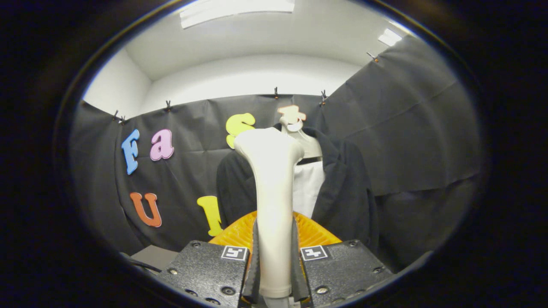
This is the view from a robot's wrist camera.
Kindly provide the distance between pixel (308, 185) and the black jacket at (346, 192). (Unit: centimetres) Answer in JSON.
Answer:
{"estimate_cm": 9.5}
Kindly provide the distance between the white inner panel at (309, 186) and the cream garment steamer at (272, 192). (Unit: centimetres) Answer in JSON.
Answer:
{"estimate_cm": 17.9}
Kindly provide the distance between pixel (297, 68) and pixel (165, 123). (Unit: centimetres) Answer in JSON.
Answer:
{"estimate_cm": 114.2}
